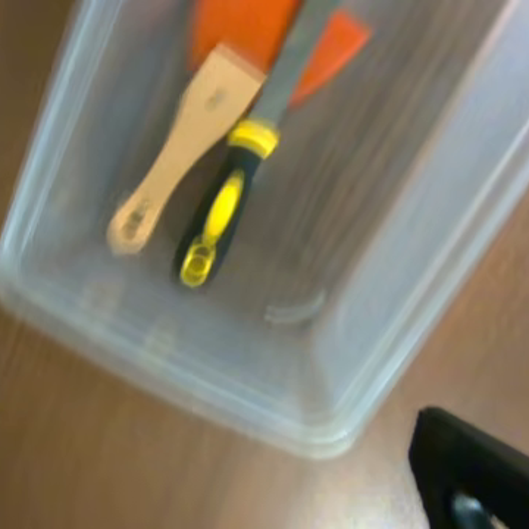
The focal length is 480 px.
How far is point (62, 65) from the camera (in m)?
0.299
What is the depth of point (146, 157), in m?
0.302
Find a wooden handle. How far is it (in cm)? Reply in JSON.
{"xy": [224, 88], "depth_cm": 26.6}
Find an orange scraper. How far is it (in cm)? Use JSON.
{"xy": [240, 27], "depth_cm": 26.5}
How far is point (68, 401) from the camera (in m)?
0.354
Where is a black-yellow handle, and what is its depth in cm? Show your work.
Position in the image: (253, 138)
Endpoints: (186, 285), (260, 123)
Size in the image = sqrt((260 - 186)**2 + (285 - 123)**2) = 178 px
Real size ~ 10.4 cm
Distance from the camera = focal length * real size / size in the image = 480 * 10.4 / 178 = 28.0 cm
